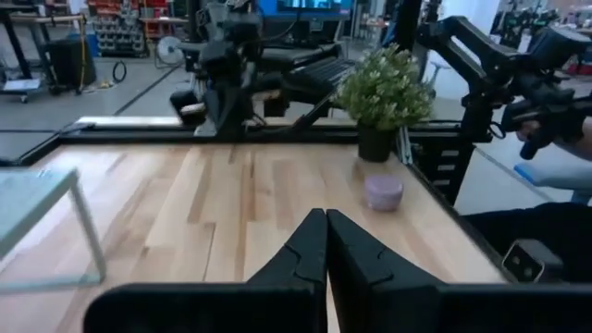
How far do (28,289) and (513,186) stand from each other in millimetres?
2376

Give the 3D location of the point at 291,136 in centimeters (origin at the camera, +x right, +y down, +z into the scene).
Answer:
(-1.6, -7.7, 69.5)

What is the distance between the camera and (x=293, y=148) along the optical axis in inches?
26.45

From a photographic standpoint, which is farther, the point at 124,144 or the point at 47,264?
the point at 124,144

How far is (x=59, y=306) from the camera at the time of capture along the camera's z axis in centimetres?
30.6

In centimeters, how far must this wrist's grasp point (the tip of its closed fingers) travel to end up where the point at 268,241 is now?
31.2

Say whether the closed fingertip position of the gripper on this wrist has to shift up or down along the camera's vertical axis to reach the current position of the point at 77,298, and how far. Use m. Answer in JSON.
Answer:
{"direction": "down", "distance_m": 0.117}

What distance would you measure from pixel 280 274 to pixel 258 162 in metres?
0.551

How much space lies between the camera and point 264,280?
0.191 feet

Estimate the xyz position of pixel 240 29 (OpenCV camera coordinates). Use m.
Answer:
(-0.092, -0.225, 0.477)

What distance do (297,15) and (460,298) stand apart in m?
1.222

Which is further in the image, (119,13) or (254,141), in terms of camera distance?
(119,13)

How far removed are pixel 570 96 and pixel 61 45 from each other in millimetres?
4293

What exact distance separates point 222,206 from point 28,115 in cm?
328.7

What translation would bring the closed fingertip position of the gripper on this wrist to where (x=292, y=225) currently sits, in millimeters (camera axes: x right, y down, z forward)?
(-19, 63, 332)

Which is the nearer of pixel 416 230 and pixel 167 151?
pixel 416 230

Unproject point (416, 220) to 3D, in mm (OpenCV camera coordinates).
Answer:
(184, 80, 466)

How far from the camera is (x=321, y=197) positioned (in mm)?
510

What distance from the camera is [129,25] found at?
400.7 centimetres

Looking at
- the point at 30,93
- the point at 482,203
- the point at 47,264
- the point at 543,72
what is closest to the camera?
the point at 47,264

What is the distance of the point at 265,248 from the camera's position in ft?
1.299

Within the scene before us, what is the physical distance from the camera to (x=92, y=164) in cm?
56.7

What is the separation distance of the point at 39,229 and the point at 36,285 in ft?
0.360

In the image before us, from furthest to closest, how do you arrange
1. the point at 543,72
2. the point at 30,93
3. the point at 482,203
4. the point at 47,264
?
1. the point at 30,93
2. the point at 482,203
3. the point at 543,72
4. the point at 47,264

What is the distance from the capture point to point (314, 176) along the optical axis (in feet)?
1.865

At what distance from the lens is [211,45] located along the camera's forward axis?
46.3 cm

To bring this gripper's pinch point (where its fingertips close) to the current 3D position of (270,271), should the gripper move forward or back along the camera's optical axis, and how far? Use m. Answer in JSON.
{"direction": "back", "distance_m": 0.047}
